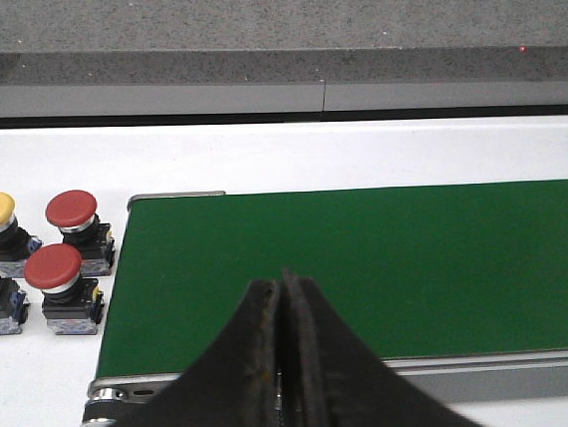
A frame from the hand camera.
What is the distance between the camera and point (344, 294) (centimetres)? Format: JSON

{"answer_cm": 33.5}

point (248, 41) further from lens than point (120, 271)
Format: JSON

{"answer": true}

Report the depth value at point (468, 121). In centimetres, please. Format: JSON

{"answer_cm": 57.8}

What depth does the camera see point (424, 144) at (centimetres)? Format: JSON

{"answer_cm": 54.9}

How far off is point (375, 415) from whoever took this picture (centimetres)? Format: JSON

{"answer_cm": 6.1}

